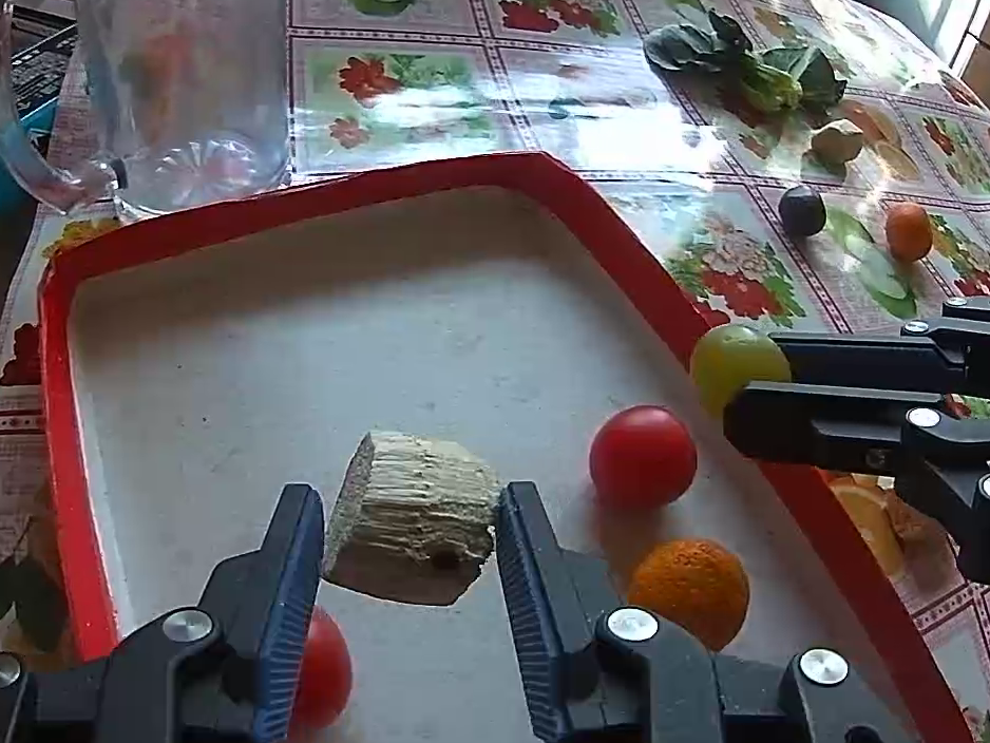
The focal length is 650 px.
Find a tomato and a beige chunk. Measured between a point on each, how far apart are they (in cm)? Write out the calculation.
Tomato: pixel (641, 454), depth ≈ 17.6 cm
Beige chunk: pixel (413, 511), depth ≈ 10.9 cm
Offset in the image plane ≈ 6.7 cm
Depth offset = 17.6 − 10.9 = 6.7 cm
Distance = √(offset in the image plane² + depth offset²) = √(6.7² + 6.7²) = 9.5 cm
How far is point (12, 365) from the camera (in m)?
0.207
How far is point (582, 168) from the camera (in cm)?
31.1
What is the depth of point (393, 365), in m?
0.219
